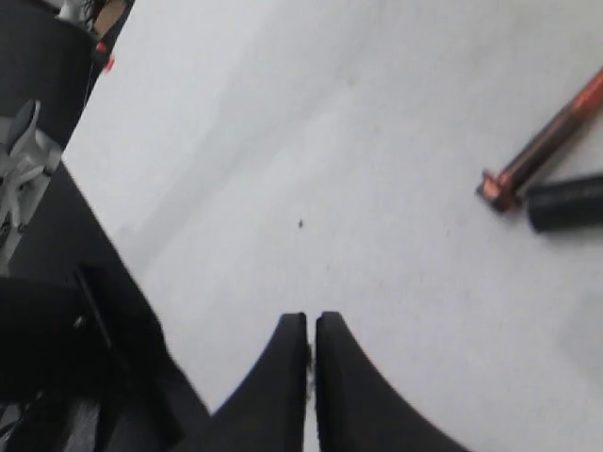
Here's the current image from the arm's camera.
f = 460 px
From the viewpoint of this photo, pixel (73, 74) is 134.8 cm away.
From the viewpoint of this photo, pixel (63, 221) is 46.1 cm away.
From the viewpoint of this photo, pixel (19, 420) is 36.9 cm away.
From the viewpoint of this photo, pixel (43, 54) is 128.2 cm away.
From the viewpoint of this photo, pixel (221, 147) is 32.9 cm away.
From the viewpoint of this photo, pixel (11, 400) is 37.7 cm away.
